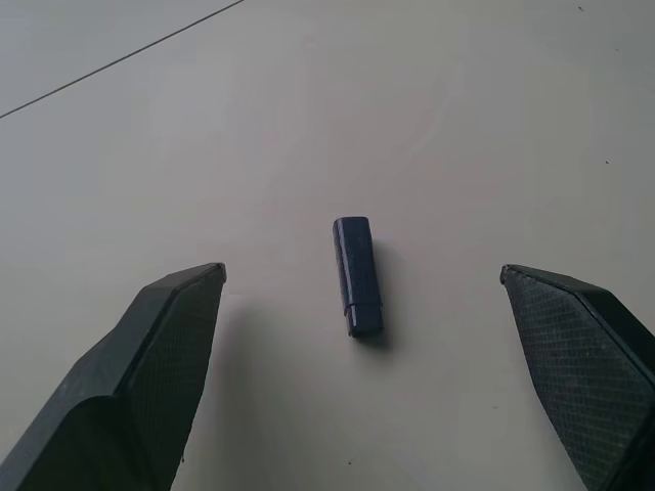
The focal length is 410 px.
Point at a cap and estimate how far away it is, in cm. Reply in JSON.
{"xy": [356, 274], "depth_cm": 10.6}
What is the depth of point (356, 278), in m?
0.105
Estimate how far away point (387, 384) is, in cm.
9.7
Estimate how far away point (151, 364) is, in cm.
6.2
